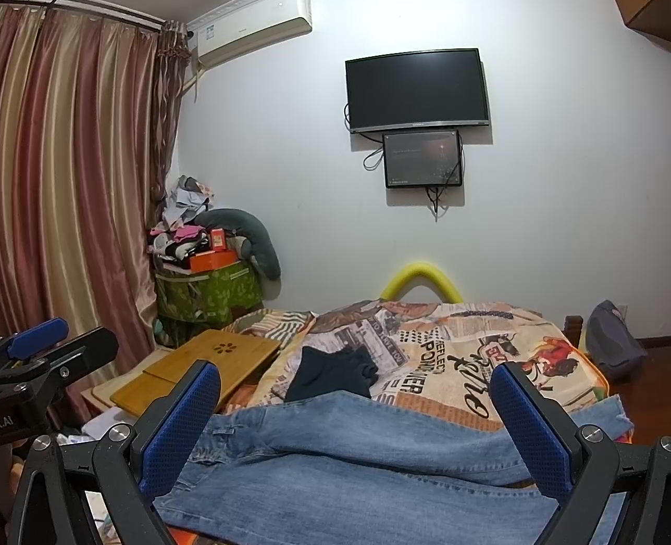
Is the spot at (x=343, y=65) farther from the camera than the spot at (x=593, y=132), or is it the other way around?
(a) the spot at (x=343, y=65)
(b) the spot at (x=593, y=132)
a
how much farther is the spot at (x=178, y=116) compared to the spot at (x=396, y=126)
(a) 0.9 feet
(b) 1.6 feet
(c) 4.8 feet
(d) 2.7 feet
b
The spot at (x=380, y=430) or the spot at (x=357, y=129), which one's closer?
(a) the spot at (x=357, y=129)
(b) the spot at (x=380, y=430)
b
Let me know the depth of the spot at (x=95, y=208).
(a) 4.6 feet
(b) 9.1 feet
(c) 2.4 feet
(d) 17.8 feet
a
Can you estimate how far the spot at (x=95, y=208) is from the spot at (x=396, y=126)?
(a) 5.6 feet
(b) 12.3 feet
a
